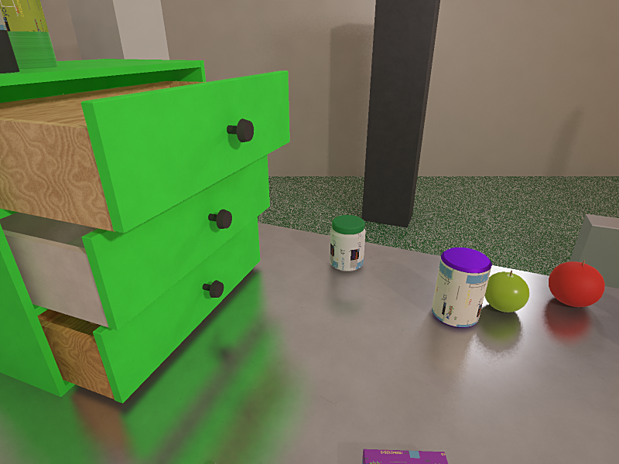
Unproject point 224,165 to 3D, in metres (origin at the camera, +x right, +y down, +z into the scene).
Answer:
(-0.104, -0.081, 0.466)

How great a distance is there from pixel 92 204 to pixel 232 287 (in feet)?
1.21

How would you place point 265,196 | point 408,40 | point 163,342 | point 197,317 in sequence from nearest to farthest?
point 163,342, point 197,317, point 265,196, point 408,40

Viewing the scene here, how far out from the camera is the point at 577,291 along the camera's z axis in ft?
2.03

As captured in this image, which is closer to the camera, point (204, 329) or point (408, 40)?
point (204, 329)

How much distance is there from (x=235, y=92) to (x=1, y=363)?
47.7cm

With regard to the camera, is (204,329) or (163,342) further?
(204,329)

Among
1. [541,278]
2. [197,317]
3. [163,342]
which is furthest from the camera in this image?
[541,278]

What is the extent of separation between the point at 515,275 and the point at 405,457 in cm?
37.6

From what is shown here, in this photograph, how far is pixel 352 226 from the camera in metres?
0.72

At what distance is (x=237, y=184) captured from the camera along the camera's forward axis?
1.923ft

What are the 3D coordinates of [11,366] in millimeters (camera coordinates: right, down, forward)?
(-396, 179, 506)

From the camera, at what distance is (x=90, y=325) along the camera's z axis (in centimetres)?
59.4

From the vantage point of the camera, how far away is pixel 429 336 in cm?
58.9

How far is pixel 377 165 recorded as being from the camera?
2.74m

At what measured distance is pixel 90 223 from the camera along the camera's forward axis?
1.145 feet

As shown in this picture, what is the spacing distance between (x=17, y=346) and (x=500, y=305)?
2.260 feet

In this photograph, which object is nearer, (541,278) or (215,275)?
(215,275)

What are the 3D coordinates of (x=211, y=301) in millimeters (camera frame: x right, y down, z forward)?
(-160, 114, 623)

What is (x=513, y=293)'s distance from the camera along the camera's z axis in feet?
1.99

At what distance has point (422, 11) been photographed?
2.25 meters

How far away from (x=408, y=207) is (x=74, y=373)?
2.54 metres

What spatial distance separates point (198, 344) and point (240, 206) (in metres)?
0.22
